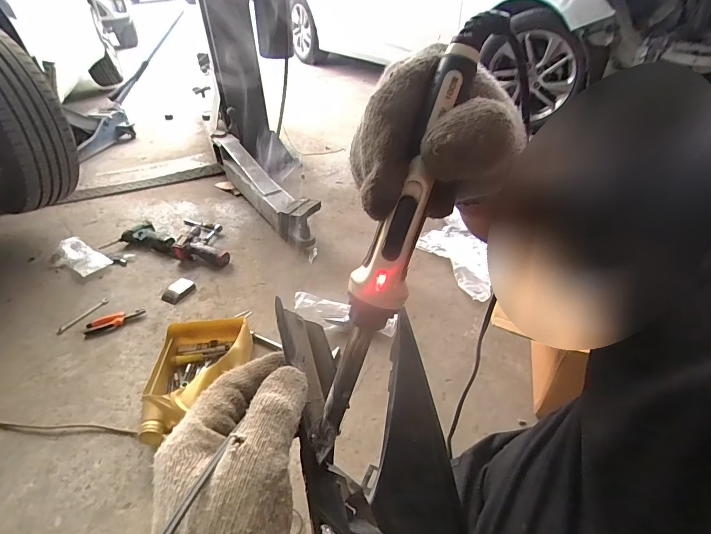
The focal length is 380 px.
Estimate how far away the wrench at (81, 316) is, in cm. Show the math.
Edge pixels: (56, 333), (108, 299)
Real span across the view ≈ 18.5 cm
Span in the image = sqrt((108 - 56)^2 + (333 - 299)^2) = 62 px
Distance = focal length * real span / span in the image = 380 * 18.5 / 62 = 113.4 cm
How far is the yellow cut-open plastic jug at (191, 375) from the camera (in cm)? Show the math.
Edge pixels: (139, 433), (249, 328)
Real span across the view ≈ 35.8 cm
Span in the image = sqrt((249 - 139)^2 + (433 - 328)^2) = 152 px
Distance = focal length * real span / span in the image = 380 * 35.8 / 152 = 89.5 cm
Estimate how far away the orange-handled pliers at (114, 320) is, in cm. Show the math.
Edge pixels: (85, 329), (146, 311)
Real span across the view ≈ 18.3 cm
Span in the image = sqrt((146 - 85)^2 + (329 - 311)^2) = 64 px
Distance = focal length * real span / span in the image = 380 * 18.3 / 64 = 108.7 cm
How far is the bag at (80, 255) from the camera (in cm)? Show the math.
Edge pixels: (60, 241), (112, 264)
Real span across the view ≈ 19.9 cm
Span in the image = sqrt((112 - 60)^2 + (264 - 241)^2) = 57 px
Distance = focal length * real span / span in the image = 380 * 19.9 / 57 = 132.7 cm
